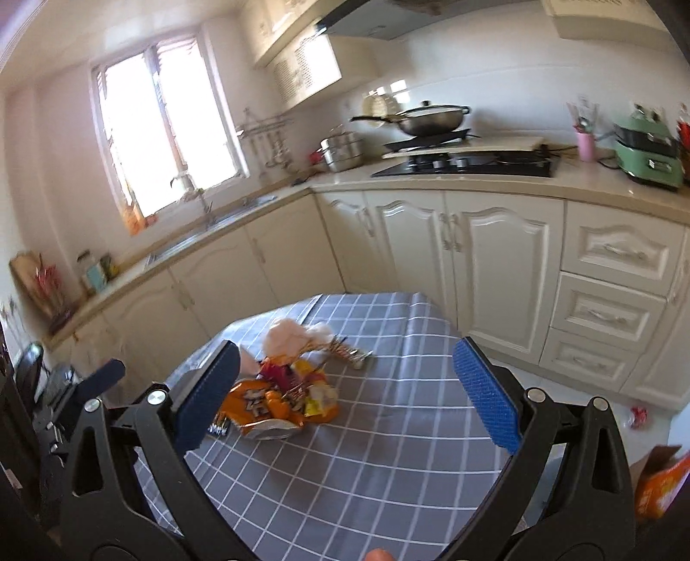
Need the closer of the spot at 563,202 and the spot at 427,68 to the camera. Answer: spot at 563,202
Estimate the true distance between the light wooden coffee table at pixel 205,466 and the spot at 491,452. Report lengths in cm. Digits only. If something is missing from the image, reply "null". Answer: null
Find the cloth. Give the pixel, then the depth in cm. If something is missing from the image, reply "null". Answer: 388,431, 24.8 cm
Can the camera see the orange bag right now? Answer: yes
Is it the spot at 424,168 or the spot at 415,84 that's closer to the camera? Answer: spot at 424,168
